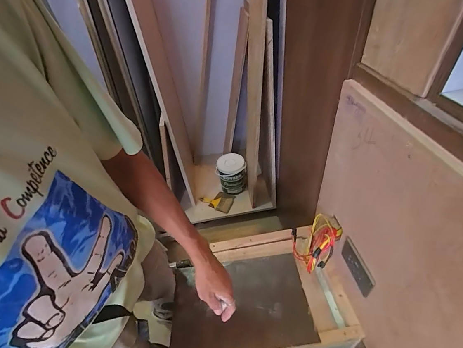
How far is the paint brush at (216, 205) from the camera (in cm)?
158.4
